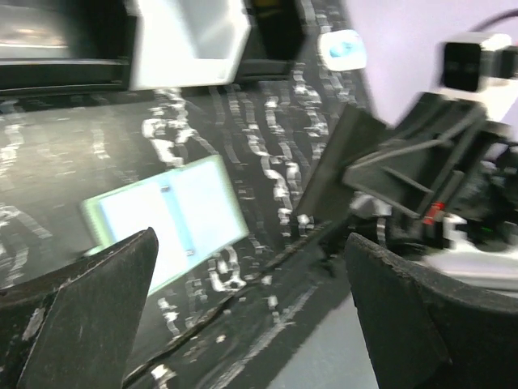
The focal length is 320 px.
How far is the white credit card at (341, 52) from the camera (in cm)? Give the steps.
True span: about 7.7 cm
Endpoints: (338, 31), (345, 70)
Apparent span = sqrt((345 - 338)^2 + (70 - 31)^2) = 40 px
Distance = focal length * true span / apparent span = 320 * 7.7 / 40 = 61.6 cm
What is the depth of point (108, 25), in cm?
26.4
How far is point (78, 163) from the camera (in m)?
0.274
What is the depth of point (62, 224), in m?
0.261
